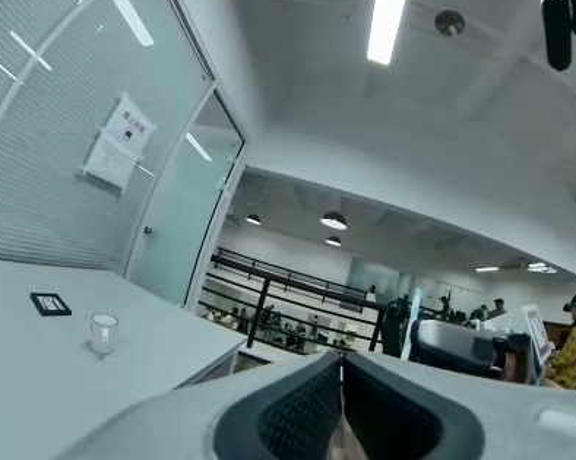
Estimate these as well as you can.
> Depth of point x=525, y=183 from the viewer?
2.07 m.
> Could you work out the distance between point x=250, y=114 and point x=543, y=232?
About 4.36 m, straight-line.
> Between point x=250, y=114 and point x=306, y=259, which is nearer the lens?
point x=250, y=114
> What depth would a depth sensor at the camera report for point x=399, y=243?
Estimated at 4.14 m.
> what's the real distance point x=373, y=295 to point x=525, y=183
That's roughly 3.35 m.
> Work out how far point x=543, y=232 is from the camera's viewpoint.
Point x=543, y=232 sits about 1.87 m away.
